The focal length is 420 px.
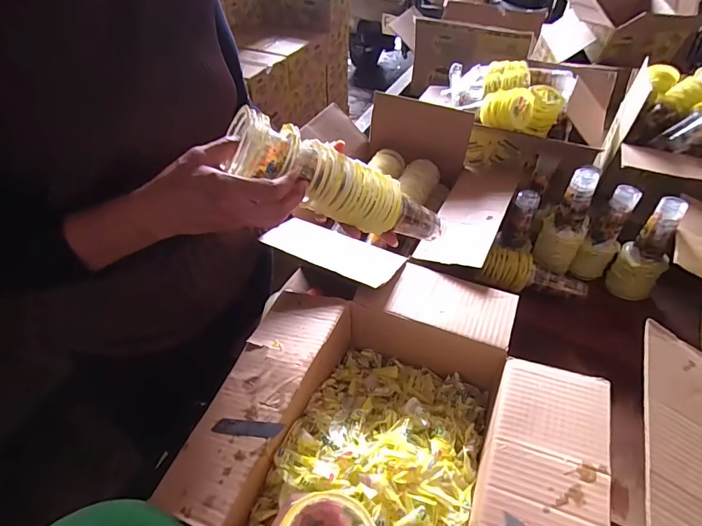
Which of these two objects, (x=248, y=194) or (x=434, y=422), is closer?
(x=248, y=194)

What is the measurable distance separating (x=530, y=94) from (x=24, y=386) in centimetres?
126.0

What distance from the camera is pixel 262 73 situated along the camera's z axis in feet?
4.682

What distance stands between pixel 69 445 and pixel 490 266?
1013 mm

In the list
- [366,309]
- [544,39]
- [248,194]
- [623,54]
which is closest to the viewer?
[248,194]

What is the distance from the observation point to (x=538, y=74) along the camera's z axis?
954 millimetres

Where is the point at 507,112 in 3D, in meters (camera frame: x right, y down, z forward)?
(0.315, -0.302, 0.838)

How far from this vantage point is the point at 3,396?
35.48 inches

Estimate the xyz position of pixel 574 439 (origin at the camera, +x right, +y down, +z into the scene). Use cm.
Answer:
(25.0, 19.8, 46.5)

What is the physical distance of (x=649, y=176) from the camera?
91.7cm

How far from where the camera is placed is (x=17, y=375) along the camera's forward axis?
0.899m

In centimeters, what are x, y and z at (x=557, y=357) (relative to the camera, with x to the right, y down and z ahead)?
(36.7, 16.8, 73.7)

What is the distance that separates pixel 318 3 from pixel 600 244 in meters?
1.542

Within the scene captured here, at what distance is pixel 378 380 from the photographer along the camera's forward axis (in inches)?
25.07

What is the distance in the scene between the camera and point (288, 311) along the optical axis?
0.631 meters

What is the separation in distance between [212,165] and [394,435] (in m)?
0.387

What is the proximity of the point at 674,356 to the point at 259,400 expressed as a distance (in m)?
0.528

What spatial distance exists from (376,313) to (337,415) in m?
0.160

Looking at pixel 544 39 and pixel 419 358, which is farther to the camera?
pixel 544 39

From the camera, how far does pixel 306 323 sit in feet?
1.982

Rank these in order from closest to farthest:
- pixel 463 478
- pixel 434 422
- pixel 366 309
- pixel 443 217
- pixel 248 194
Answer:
pixel 248 194 → pixel 463 478 → pixel 434 422 → pixel 366 309 → pixel 443 217

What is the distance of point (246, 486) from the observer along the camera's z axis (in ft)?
1.494

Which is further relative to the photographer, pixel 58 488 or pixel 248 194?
pixel 58 488
